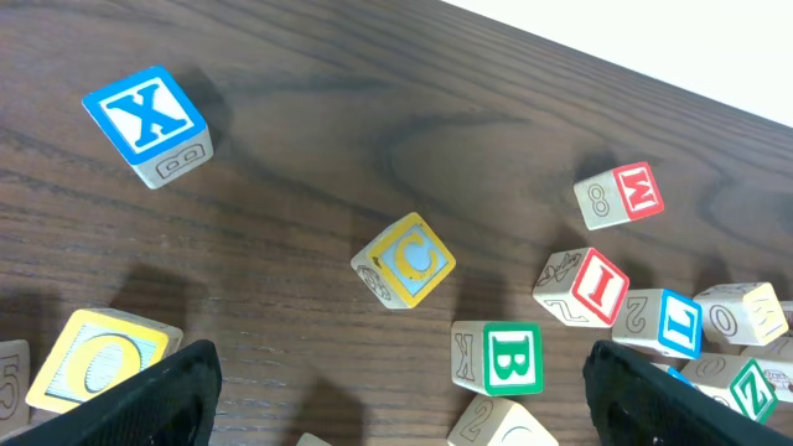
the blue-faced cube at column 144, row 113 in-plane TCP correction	Left 0.091m / up 0.045m.
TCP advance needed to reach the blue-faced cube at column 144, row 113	0.076m.
